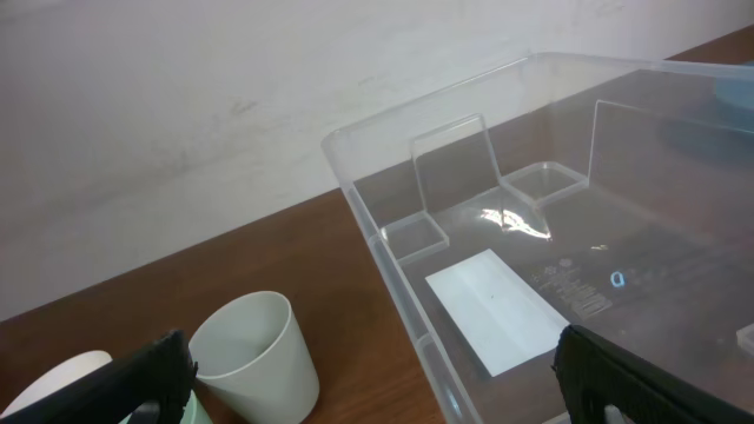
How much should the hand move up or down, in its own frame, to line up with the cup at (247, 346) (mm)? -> 161mm down
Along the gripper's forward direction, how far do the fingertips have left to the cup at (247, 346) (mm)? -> 159mm
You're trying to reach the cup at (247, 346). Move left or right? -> left
